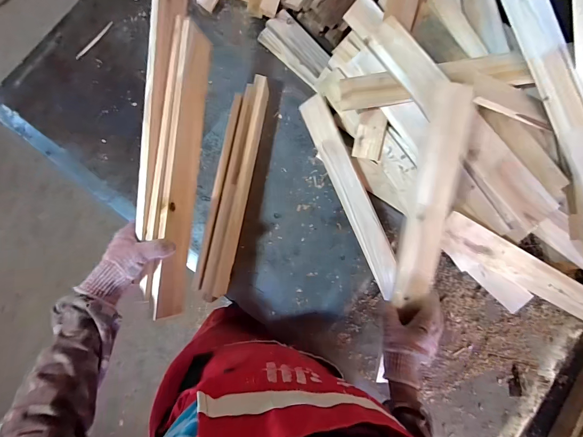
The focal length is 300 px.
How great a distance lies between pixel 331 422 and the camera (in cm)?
24.0

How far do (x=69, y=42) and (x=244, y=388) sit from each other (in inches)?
35.25

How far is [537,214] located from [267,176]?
0.560 metres

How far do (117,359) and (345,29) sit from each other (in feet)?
4.839

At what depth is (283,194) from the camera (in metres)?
0.725

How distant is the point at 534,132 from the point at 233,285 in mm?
700

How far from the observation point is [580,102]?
54.6 centimetres

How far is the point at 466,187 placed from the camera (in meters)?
0.613

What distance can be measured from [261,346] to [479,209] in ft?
1.647

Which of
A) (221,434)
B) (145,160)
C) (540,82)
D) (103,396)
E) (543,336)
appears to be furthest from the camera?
(103,396)

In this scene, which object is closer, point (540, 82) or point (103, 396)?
point (540, 82)

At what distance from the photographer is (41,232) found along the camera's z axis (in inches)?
56.11

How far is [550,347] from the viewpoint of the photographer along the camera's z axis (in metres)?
0.690

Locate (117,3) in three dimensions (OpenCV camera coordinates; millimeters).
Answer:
(-445, -549, 757)

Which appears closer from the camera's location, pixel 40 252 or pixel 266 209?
pixel 266 209

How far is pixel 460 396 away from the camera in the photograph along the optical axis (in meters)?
0.677

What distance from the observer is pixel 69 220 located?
1.479m

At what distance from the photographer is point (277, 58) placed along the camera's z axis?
0.745 m

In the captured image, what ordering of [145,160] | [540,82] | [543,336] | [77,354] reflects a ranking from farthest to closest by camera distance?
[543,336] > [540,82] > [145,160] > [77,354]

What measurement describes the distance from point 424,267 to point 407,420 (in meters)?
0.241

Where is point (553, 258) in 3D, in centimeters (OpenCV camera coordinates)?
(60.3, 9.1, 67.9)

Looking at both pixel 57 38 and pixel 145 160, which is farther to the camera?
pixel 57 38

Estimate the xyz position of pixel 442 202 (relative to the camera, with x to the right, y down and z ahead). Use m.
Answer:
(0.258, -0.027, 0.505)
